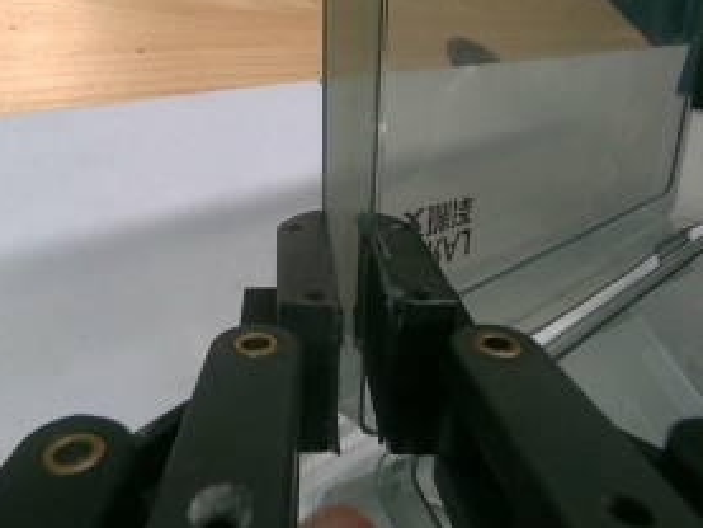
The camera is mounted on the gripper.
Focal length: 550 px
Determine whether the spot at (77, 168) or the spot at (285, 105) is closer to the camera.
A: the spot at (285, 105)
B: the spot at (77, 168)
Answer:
B
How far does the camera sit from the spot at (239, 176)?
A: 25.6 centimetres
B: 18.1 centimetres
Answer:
B
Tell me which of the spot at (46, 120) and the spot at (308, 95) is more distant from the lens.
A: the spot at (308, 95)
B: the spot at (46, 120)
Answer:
A
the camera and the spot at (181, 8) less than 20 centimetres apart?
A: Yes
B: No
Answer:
B
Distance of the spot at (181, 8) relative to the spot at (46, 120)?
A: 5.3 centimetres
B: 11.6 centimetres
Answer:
B
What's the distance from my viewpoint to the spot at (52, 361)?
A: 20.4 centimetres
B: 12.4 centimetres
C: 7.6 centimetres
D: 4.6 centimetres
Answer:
B
